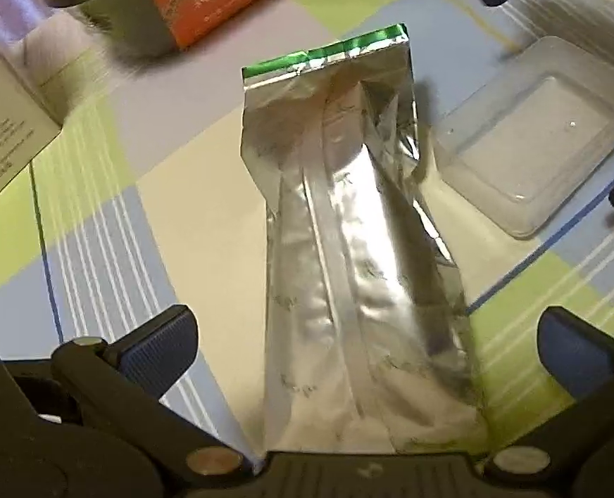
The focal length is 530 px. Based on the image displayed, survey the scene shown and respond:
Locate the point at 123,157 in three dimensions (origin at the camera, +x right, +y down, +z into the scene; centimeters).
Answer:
(-11.2, -5.2, 30.2)

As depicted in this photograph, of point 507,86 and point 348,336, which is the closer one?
point 348,336

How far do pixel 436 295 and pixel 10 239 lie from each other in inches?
10.97

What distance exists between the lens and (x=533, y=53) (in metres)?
0.234

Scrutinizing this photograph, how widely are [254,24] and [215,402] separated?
240 millimetres

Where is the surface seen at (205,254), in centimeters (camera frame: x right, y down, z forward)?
(-4.8, 0.3, 24.6)

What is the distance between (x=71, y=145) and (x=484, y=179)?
0.268 m

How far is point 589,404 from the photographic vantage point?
7.1cm

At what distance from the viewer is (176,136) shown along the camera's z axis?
295 mm

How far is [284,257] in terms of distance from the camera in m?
0.175

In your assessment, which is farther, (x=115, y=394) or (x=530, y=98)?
(x=530, y=98)

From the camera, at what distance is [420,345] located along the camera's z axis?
0.154 meters

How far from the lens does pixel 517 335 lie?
0.585 feet

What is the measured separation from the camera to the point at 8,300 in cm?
28.0

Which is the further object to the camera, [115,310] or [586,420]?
[115,310]

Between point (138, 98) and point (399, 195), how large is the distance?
0.759 feet

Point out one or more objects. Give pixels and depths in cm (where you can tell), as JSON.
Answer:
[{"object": "checked tablecloth", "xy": [98, 171], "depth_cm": 30.6}, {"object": "clear plastic tray", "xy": [541, 136]}, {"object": "silver foil pouch", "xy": [358, 241], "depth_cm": 16.3}]

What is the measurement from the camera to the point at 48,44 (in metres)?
0.432
